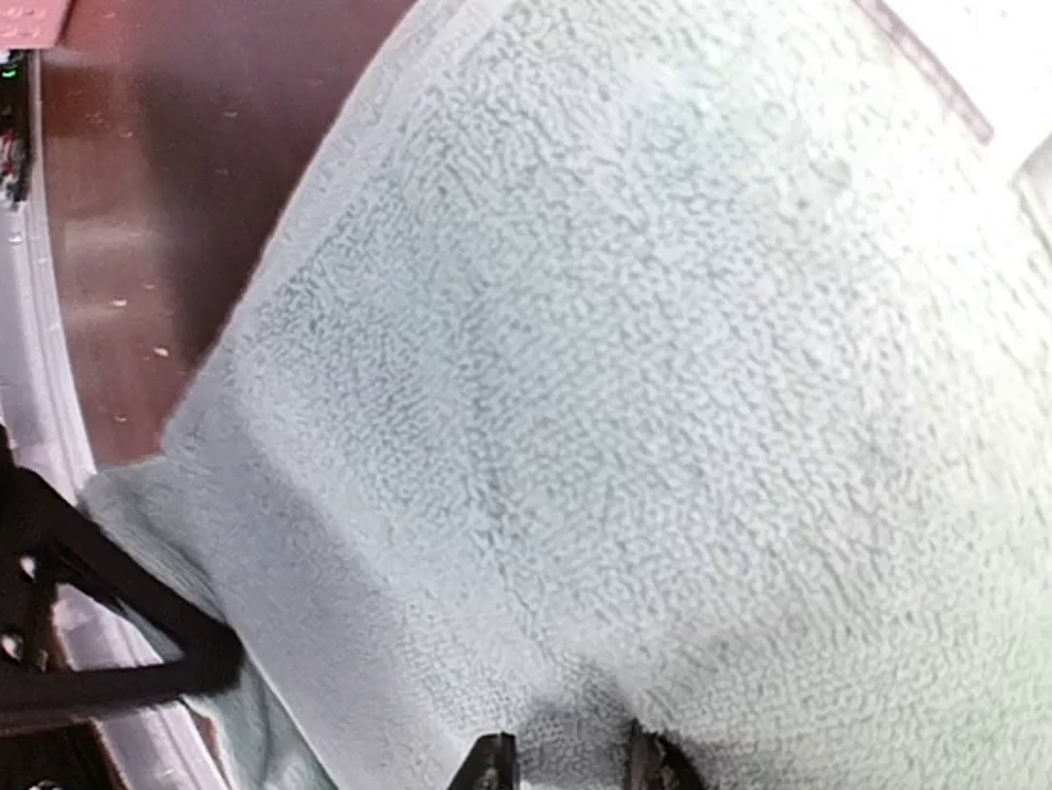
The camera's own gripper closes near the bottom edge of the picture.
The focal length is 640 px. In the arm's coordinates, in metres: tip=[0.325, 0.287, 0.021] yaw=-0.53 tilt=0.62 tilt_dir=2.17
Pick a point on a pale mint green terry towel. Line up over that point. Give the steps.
Pale mint green terry towel: at (658, 381)
Where the gripper would land: (584, 754)
Error right in the image ≈ 0.010 m
Error up in the image ≈ 0.060 m
Image right, in the arm's axes = (cos(yaw), sin(yaw)) = (cos(-0.53), sin(-0.53)) = (0.863, -0.506)
Image up, in the arm's axes = (-sin(yaw), cos(yaw)) = (0.506, 0.863)
Move = error right * image right + error up * image up = 0.010 * (0.863, -0.506) + 0.060 * (0.506, 0.863) = (0.039, 0.047) m
Target = tip + move = (0.325, 0.287) + (0.039, 0.047) = (0.364, 0.334) m
Length of the move = sqrt(0.039^2 + 0.047^2) = 0.061 m
Lined up before moving (within 0.02 m)? 0.061 >= 0.02, so no
